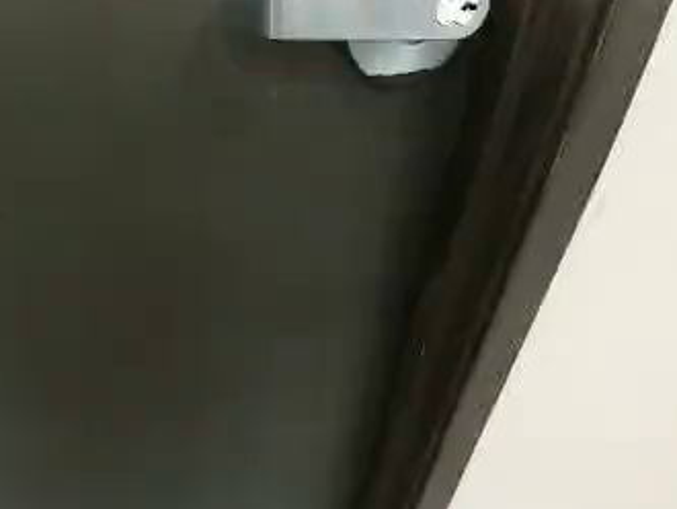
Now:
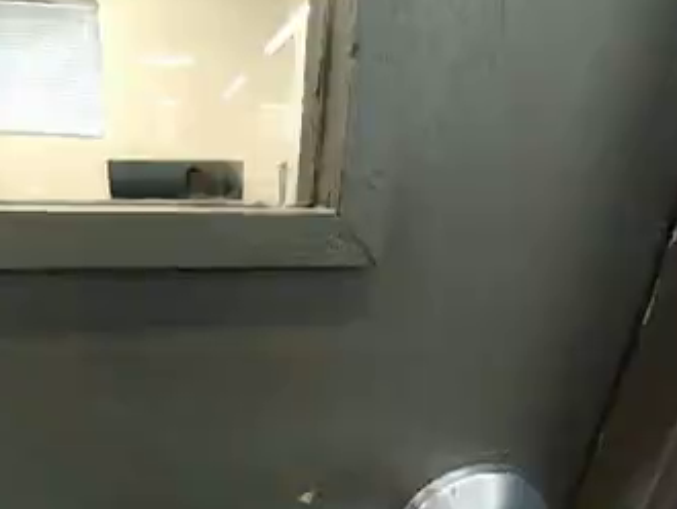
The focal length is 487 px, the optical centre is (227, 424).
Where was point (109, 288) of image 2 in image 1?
out of view
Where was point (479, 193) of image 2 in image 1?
out of view
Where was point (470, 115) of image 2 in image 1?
out of view
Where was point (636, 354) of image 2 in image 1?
out of view
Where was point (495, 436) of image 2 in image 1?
out of view
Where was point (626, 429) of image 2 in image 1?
out of view
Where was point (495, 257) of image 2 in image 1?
out of view
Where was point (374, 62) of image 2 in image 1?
out of view
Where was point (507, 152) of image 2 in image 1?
out of view
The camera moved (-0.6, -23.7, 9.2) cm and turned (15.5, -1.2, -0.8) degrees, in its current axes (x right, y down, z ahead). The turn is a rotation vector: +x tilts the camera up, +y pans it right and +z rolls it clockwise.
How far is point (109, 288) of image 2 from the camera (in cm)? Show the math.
In image 1: out of view, so can't triangulate
Depth ≈ 18.9 cm
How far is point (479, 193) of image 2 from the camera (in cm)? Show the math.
In image 1: out of view, so can't triangulate
Depth ≈ 19.1 cm
